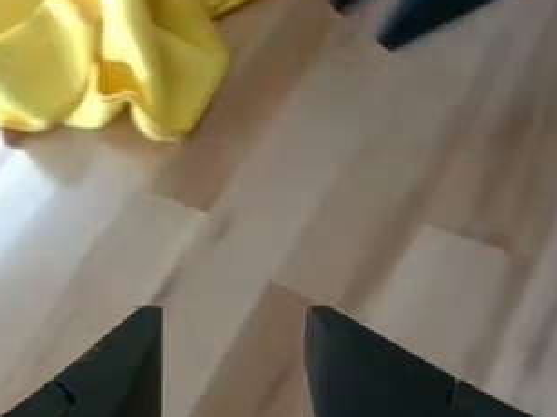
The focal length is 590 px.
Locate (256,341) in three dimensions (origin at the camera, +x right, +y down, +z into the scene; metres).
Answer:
(-0.009, 0.053, 0.232)

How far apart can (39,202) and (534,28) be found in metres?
0.26

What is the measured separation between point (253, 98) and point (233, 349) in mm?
138

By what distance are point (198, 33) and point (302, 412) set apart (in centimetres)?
21.6

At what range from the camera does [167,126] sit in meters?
0.30

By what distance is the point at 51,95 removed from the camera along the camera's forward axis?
31.7 cm

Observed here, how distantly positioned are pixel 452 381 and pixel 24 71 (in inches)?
11.72

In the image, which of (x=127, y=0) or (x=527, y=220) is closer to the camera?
(x=527, y=220)

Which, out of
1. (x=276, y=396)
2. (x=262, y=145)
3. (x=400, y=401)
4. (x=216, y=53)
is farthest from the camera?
(x=216, y=53)

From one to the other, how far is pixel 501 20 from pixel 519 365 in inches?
6.96

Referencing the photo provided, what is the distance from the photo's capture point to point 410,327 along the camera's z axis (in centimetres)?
22.6

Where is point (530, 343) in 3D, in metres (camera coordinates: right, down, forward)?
(0.086, 0.047, 0.216)

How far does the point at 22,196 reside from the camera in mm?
301

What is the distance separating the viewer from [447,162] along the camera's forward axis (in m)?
0.27

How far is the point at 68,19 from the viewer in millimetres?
312

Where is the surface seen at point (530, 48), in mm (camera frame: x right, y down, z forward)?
(115, -74, 295)

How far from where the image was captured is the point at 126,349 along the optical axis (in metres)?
0.08

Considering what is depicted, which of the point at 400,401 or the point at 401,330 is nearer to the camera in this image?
the point at 400,401

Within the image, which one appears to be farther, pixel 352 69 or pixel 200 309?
pixel 352 69

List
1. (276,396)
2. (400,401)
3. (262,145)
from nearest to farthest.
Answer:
(400,401), (276,396), (262,145)

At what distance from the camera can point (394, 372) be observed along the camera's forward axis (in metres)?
0.08

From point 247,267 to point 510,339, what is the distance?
10.2 centimetres

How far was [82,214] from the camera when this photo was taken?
286mm
